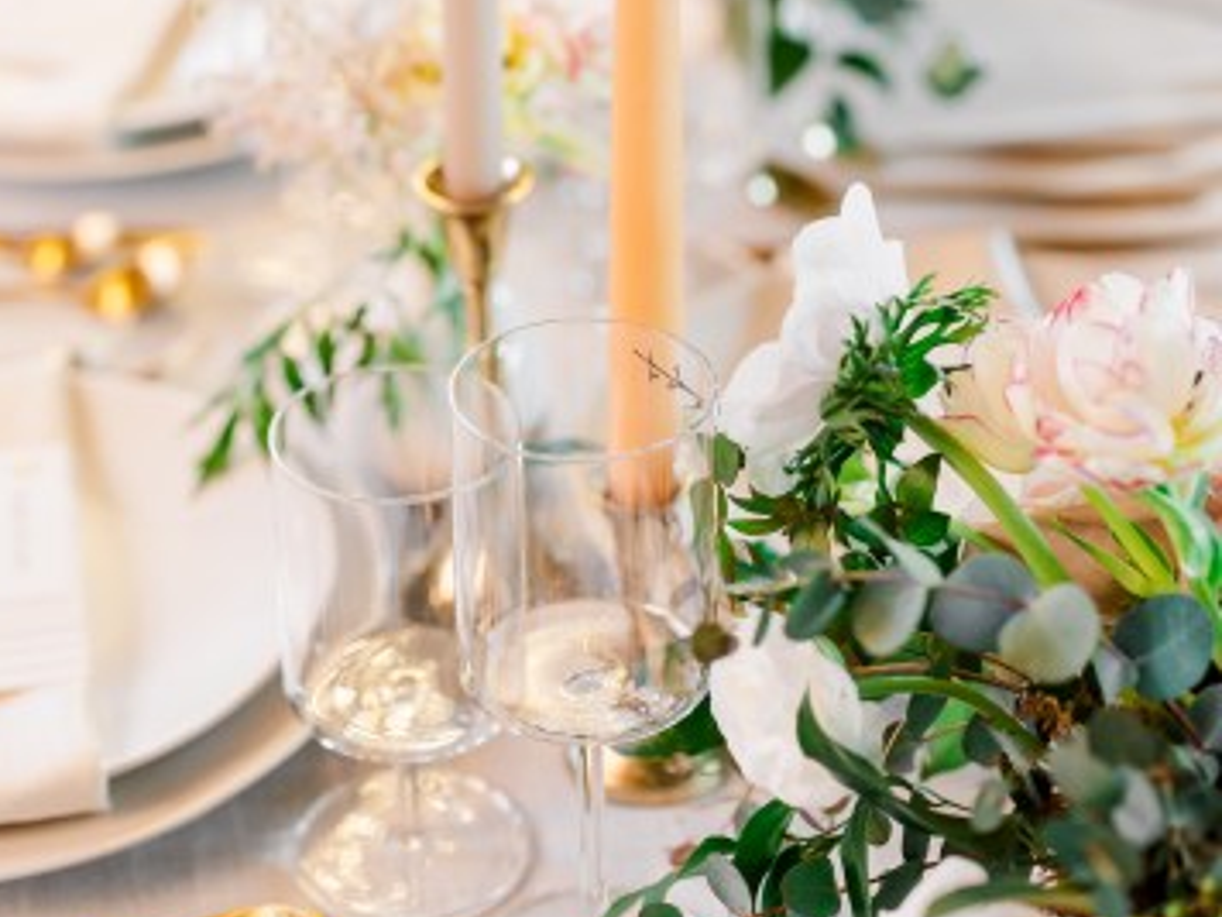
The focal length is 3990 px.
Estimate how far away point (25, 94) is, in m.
1.53
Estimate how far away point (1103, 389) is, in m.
0.94
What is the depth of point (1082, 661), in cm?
90.8
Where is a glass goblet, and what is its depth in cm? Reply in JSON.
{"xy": [585, 616], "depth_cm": 106.5}
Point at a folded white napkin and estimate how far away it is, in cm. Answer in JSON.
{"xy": [73, 15], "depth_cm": 161.1}
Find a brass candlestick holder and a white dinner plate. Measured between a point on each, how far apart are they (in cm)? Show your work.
Brass candlestick holder: at (475, 235), depth: about 113.3 cm
White dinner plate: at (169, 571), depth: about 124.2 cm
Offset in the image plane: about 14.6 cm
Depth offset = 124.2 - 113.3 = 10.9 cm
Distance = sqrt(offset in the image plane^2 + depth offset^2) = sqrt(14.6^2 + 10.9^2) = 18.2 cm
